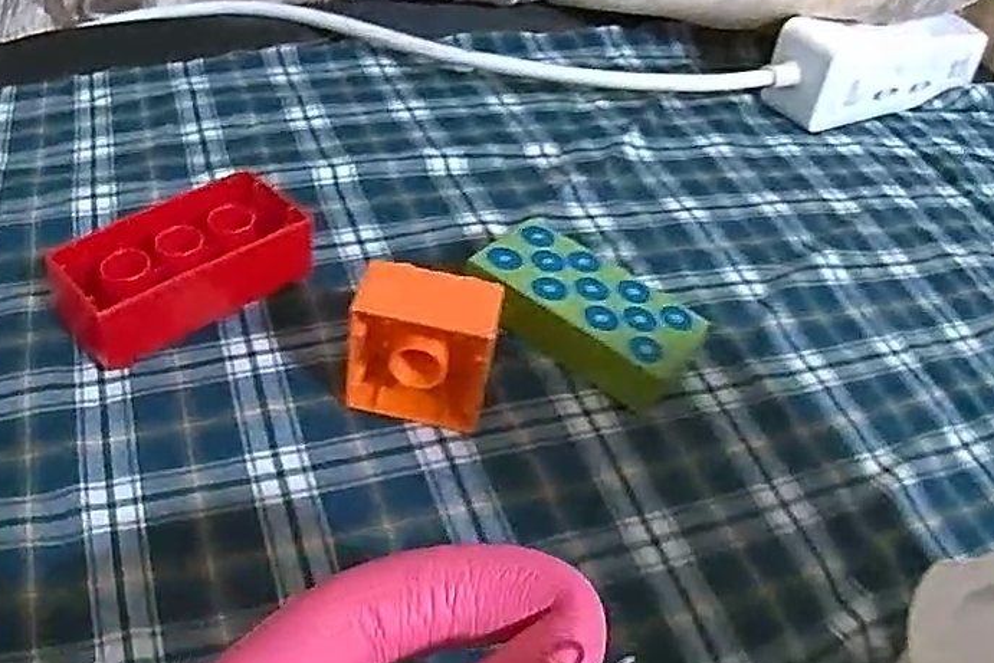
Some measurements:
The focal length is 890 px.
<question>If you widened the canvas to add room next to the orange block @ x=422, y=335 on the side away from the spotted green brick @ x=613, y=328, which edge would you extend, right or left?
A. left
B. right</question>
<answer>A. left</answer>
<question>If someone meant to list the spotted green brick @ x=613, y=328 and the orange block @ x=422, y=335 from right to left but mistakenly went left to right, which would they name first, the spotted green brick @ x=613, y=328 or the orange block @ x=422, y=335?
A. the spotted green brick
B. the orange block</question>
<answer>B. the orange block</answer>
